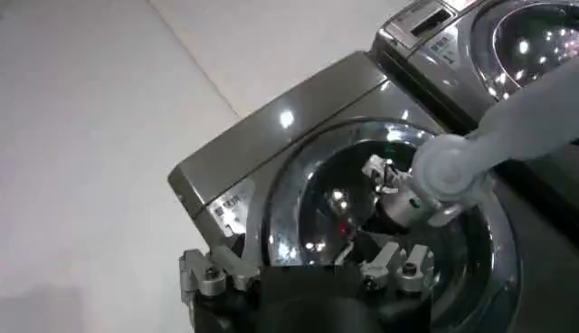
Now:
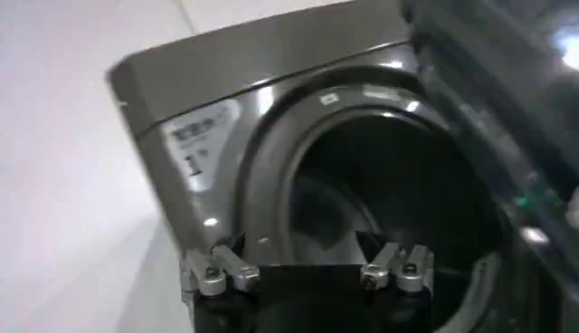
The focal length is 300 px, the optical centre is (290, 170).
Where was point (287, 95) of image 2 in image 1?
[285, 163]
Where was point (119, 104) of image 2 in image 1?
[178, 196]
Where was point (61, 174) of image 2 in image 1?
[141, 230]
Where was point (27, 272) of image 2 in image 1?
[137, 309]
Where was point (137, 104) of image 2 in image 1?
[190, 195]
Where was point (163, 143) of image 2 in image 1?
[210, 219]
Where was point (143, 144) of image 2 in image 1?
[198, 221]
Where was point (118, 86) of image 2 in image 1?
[174, 184]
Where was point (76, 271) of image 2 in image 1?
[169, 303]
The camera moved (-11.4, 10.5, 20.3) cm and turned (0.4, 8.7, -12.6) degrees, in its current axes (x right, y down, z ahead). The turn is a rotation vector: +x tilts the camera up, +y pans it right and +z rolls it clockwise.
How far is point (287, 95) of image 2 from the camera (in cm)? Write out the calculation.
Match in image 1: (285, 163)
Lens distortion: small
Without the rotation = (285, 163) rotated by (-0.4, -8.7, 12.6) degrees = (241, 159)
Shift in y = 159 - 95 = 64 px
Pixels from centre = 159 - 170 = -11 px
Depth = (focal length × move down - pixels from centre × move ahead) / shift = (300 × 10.5 - (-11) × 20.3) / 64 = (3150 - (-223.3)) / 64 = 3373.3 / 64 = 52.7 cm
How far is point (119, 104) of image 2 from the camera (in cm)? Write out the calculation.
Match in image 1: (178, 196)
Lens distortion: small
Without the rotation = (178, 196) rotated by (-0.4, -8.7, 12.6) degrees = (119, 168)
Shift in y = 168 - 104 = 64 px
Pixels from centre = 168 - 170 = -2 px
Depth = (focal length × move down - pixels from centre × move ahead) / shift = (300 × 10.5 - (-2) × 20.3) / 64 = (3150 - (-40.6)) / 64 = 3190.6 / 64 = 49.9 cm
